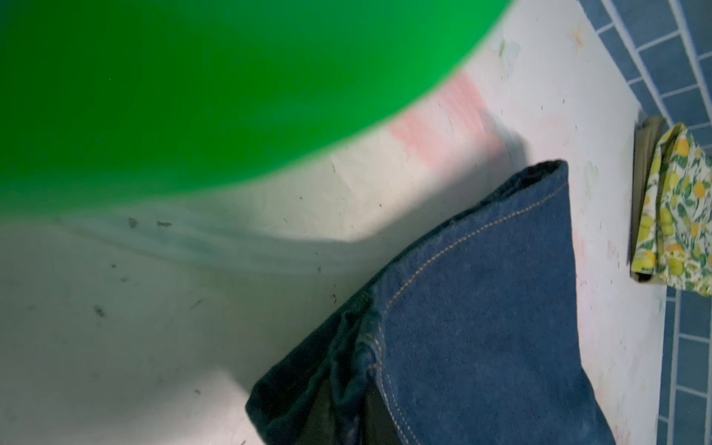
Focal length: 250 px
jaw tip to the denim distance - 7.2 cm
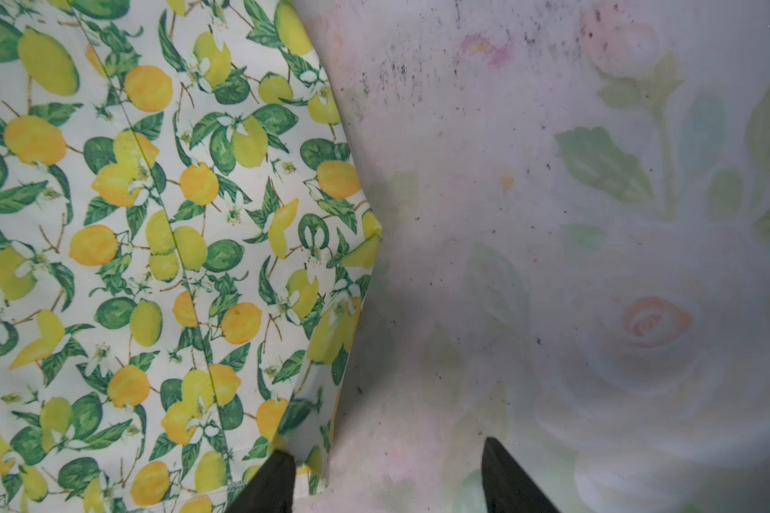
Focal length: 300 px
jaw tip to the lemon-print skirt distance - 16.3 cm
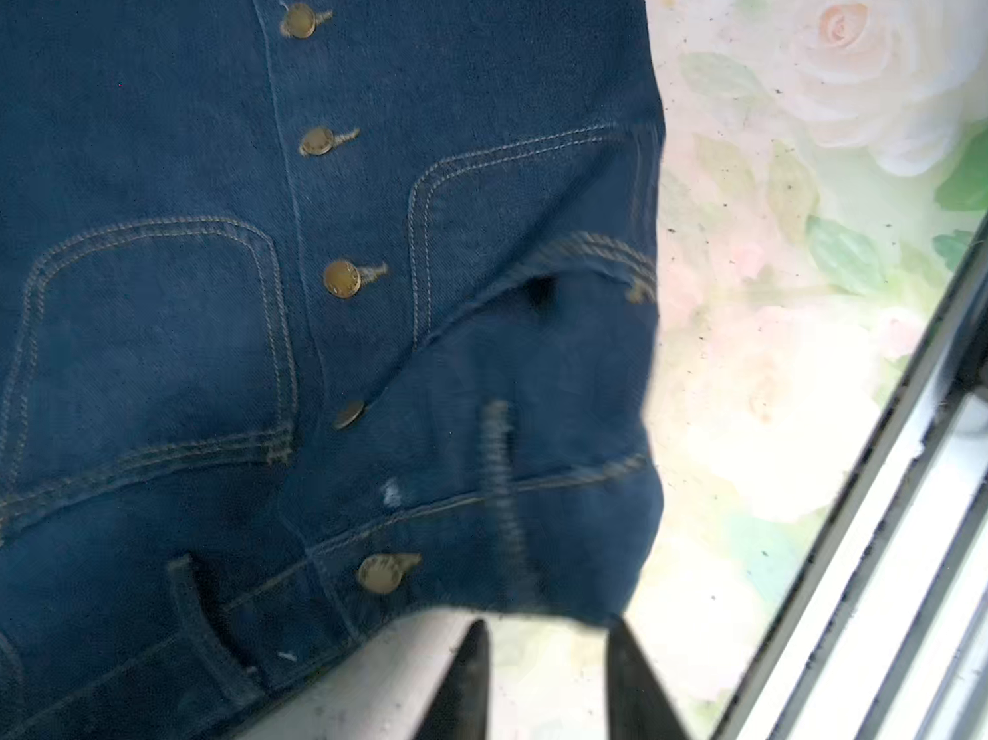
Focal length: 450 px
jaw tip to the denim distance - 17.1 cm
